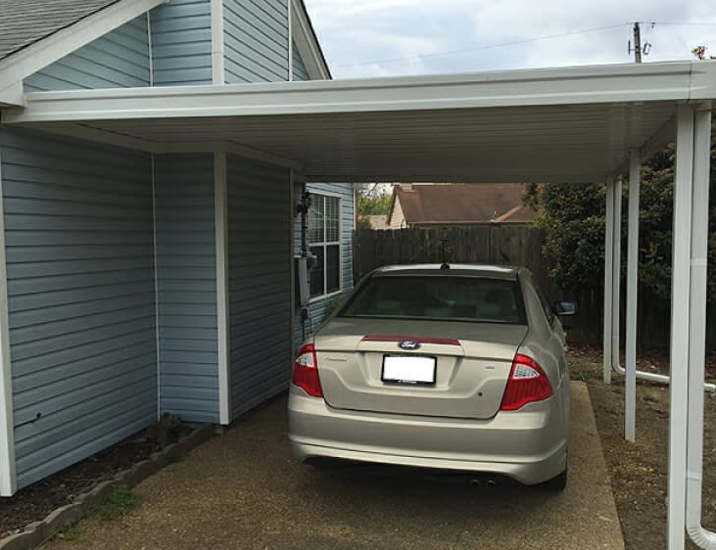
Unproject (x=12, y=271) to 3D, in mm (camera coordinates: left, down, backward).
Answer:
(2154, -21, -4216)

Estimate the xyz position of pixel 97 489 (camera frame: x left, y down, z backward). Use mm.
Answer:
(1671, 1379, -4328)

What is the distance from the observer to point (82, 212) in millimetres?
4864

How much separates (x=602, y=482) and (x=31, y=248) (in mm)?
4196

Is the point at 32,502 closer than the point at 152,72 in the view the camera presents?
Yes

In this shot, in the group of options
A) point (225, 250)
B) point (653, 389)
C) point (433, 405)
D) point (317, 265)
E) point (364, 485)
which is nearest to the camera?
point (433, 405)

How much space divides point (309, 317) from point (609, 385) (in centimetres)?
394

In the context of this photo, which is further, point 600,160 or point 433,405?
point 600,160

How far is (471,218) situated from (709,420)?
24492 millimetres

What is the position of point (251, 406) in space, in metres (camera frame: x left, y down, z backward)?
(1.01, 1.25, -6.38)

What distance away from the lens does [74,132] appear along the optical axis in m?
4.65

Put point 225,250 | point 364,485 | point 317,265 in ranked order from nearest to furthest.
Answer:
point 364,485 → point 225,250 → point 317,265

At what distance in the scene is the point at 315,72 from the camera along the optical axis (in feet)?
30.4

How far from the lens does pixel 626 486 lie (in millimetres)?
4710

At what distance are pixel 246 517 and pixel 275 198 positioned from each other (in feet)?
12.2

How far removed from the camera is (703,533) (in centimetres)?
359

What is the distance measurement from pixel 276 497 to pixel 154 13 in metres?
4.34

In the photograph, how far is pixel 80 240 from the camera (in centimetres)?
484

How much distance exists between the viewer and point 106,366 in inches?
202

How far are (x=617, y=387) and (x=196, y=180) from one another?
17.8 feet

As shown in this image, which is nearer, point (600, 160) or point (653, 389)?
point (600, 160)

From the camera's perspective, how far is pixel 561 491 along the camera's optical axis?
455cm

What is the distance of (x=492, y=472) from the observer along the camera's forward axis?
145 inches
